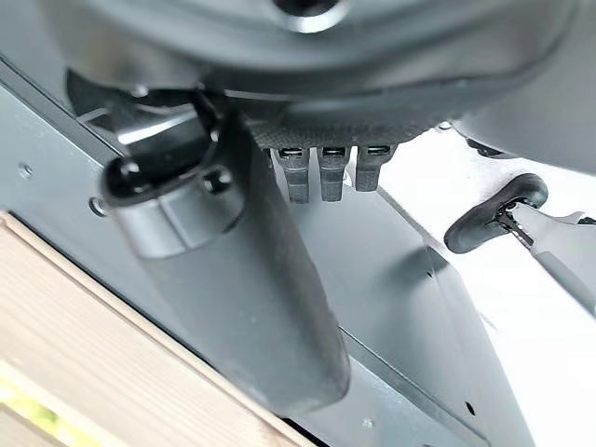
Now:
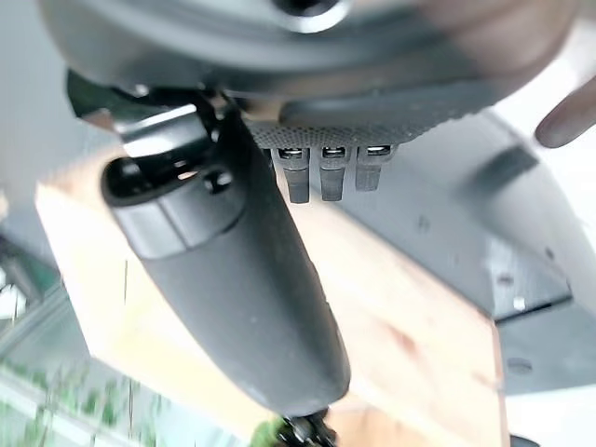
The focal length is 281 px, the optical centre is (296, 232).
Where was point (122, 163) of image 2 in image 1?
on the gripper
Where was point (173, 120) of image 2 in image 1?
moved
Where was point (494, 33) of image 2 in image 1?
on the gripper
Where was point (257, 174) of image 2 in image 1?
on the gripper
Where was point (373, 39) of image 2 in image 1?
on the gripper
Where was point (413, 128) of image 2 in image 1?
on the gripper
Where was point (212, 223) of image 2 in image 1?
moved
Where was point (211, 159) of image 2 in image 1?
on the gripper
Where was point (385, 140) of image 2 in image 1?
on the gripper
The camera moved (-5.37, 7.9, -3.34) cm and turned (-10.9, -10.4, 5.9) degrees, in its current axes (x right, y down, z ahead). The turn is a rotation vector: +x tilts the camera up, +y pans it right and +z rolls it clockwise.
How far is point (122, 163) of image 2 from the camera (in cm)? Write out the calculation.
Same point in image 1: it moves with the camera, so can't triangulate
Depth ≈ 6.1 cm
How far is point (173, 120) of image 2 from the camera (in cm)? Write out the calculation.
Same point in image 1: it moved, so can't triangulate
Depth ≈ 5.6 cm
